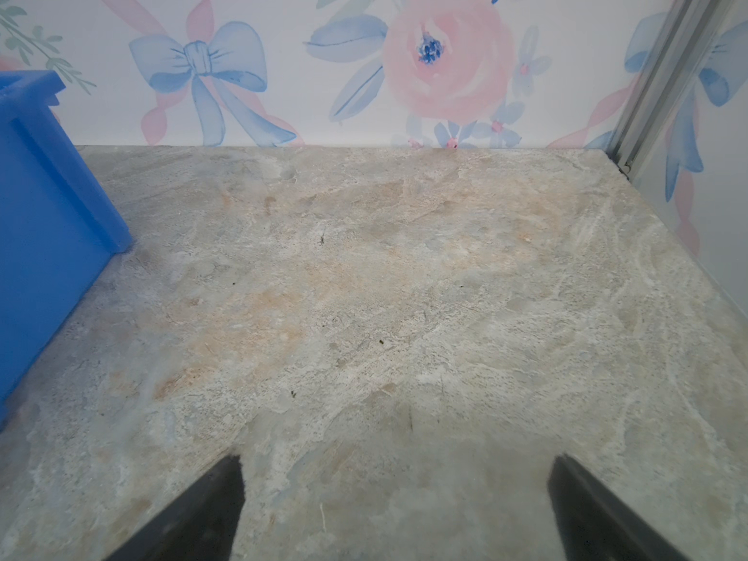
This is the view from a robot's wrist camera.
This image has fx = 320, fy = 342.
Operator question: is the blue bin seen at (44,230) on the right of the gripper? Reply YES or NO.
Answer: NO
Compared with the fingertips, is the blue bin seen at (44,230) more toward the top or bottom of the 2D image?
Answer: top
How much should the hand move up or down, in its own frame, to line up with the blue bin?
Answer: up by 0.025m
